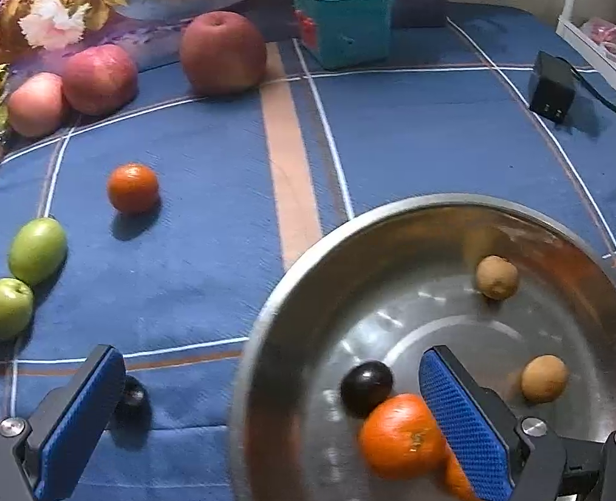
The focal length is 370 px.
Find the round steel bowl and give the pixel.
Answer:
[593,253]

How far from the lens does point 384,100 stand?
28.6 cm

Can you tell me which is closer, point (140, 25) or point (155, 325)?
point (155, 325)

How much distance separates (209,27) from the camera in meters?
0.256

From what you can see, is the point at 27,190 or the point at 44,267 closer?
the point at 44,267

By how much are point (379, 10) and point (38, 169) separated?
34.1 cm

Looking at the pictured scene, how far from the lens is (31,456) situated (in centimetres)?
5.6

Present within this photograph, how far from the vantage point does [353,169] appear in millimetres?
248

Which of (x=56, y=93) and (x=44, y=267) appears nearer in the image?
(x=44, y=267)

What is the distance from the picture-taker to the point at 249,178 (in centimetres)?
25.0

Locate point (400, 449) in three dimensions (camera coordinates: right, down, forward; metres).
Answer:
(0.039, 0.081, 0.134)

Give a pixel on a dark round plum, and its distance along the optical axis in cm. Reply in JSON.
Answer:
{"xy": [367, 388], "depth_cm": 15.7}

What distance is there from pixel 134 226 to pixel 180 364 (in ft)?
0.345

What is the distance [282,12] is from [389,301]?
30.8cm

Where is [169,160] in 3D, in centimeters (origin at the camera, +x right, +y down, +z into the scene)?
(-10.5, -6.9, 26.4)

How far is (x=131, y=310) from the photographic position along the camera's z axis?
8.04 inches

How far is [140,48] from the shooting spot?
1.058ft

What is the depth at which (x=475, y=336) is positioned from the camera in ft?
0.619

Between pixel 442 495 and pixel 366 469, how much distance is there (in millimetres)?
43
